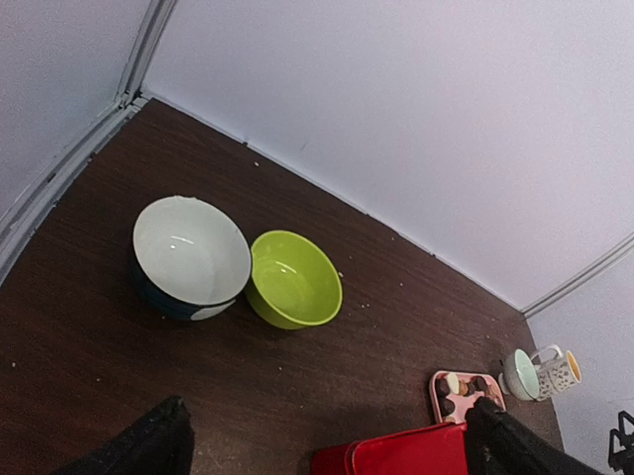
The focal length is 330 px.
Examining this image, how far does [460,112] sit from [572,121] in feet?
0.84

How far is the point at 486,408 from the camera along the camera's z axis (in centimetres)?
8.1

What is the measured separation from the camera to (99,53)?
11.69 inches

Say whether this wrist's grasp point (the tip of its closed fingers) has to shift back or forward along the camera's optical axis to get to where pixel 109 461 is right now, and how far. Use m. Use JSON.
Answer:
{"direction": "back", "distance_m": 0.040}

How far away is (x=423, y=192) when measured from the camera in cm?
62.9

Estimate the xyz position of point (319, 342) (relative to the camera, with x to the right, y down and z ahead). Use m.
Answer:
(-0.008, 0.112, 0.378)

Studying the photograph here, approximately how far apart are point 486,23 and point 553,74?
16.6 centimetres

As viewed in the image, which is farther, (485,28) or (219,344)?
(485,28)

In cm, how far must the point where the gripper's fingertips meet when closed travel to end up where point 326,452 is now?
22.6

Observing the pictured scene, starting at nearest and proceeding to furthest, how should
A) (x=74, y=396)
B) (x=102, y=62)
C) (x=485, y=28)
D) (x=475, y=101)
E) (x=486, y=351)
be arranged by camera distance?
(x=74, y=396) < (x=102, y=62) < (x=485, y=28) < (x=475, y=101) < (x=486, y=351)

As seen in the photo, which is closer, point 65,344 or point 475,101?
point 65,344

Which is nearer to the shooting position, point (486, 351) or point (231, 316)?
point (231, 316)

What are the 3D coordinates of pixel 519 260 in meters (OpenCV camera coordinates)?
(0.509, 0.036, 0.777)

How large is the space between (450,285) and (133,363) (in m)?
0.62

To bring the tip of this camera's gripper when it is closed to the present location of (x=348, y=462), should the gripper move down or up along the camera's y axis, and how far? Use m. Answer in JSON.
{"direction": "down", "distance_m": 0.131}

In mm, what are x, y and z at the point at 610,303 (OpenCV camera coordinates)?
(832, 164, 721)

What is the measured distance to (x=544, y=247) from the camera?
0.75 metres

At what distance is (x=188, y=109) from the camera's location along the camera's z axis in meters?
0.50

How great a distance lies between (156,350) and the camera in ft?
0.84

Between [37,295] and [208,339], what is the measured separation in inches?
6.57

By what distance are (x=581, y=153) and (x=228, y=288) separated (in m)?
0.73

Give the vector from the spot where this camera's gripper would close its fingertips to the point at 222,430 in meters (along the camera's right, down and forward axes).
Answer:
(-0.091, 0.106, 0.157)

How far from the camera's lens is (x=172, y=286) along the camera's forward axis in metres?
0.29

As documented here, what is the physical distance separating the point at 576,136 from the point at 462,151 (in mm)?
269

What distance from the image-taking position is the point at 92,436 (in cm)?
18.1

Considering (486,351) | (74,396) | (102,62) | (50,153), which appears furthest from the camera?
(486,351)

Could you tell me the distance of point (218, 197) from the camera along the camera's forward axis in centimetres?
41.5
